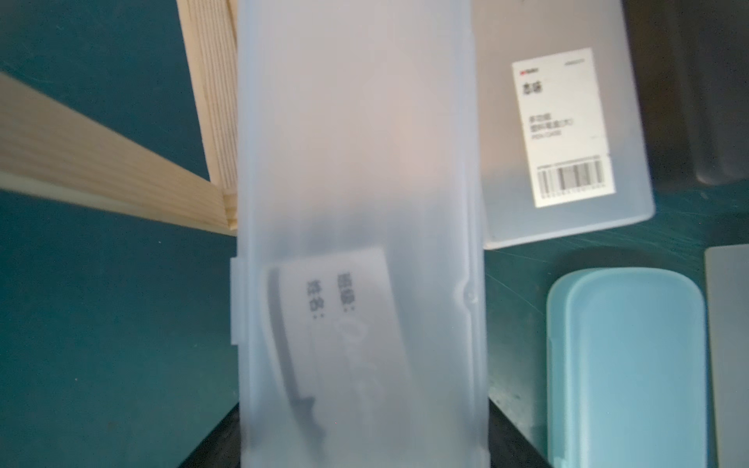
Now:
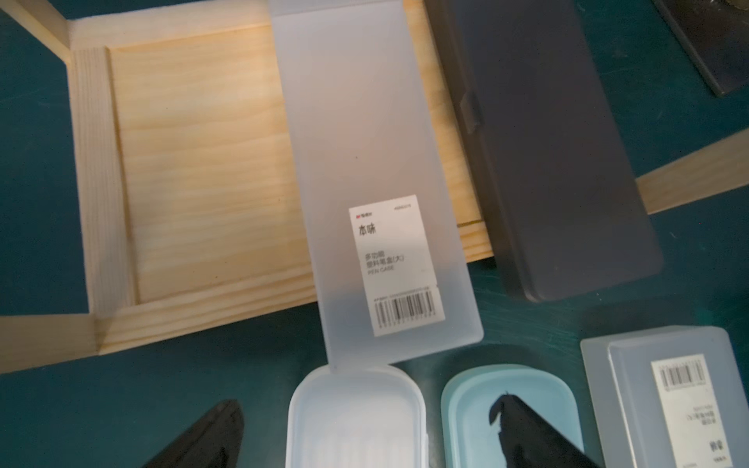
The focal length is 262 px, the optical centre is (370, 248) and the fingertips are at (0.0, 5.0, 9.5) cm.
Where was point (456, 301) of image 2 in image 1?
[627, 173]
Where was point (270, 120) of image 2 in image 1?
out of view
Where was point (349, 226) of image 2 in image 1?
[512, 84]
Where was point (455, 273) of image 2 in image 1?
[629, 142]
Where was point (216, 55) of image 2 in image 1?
out of view
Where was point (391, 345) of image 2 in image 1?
[553, 217]
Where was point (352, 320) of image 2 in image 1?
[511, 190]
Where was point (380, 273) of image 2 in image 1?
[546, 138]
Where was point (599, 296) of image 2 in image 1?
[735, 203]
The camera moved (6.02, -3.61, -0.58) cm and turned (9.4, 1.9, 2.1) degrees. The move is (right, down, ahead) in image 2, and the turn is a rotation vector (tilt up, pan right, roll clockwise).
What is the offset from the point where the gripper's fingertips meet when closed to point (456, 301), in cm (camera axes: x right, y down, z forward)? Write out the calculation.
Same point in image 1: (627, 173)
Lens distortion: small
With the camera's turn undone = (627, 173) rotated by (-9.4, -1.9, -2.1) degrees = (600, 211)
Disparity in x = 600 − 456 = 144 px
Pixels from centre = 600 − 370 = 230 px
Depth = (focal length × move right − pixels from centre × move ahead) ÷ disparity = (262 × 6.02 − 230 × (-0.58)) ÷ 144 = (1577.24 − (-133.4)) ÷ 144 = 1710.64 ÷ 144 = 11.9 cm
Right of the camera ≈ 3.9 cm
Down from the camera ≈ 2.2 cm
Offset = (right, down, depth) − fingertips = (3.9, 2.2, 11.9) − (0.0, 5.0, 9.5) = (3.9, -2.8, 2.4) cm
Between the fingers? no
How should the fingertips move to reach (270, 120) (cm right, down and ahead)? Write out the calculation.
Same point in image 1: out of view, so can't triangulate
Depth by eye ≈ 15.3 cm
Right of the camera ≈ -5.8 cm
Down from the camera ≈ -7.0 cm
Offset = (right, down, depth) − fingertips = (-5.8, -7.0, 15.3) − (0.0, 5.0, 9.5) = (-5.8, -12.0, 5.8) cm
Between the fingers? no
